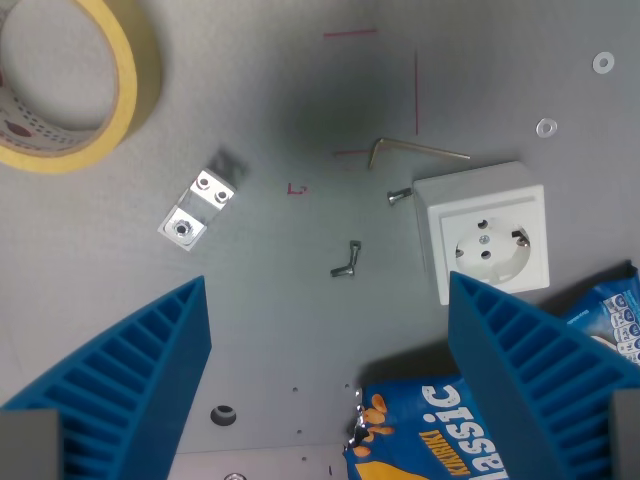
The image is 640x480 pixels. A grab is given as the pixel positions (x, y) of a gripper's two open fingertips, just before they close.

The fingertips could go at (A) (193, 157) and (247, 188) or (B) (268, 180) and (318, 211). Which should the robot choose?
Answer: A

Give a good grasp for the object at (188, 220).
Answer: [[168, 178], [232, 221]]

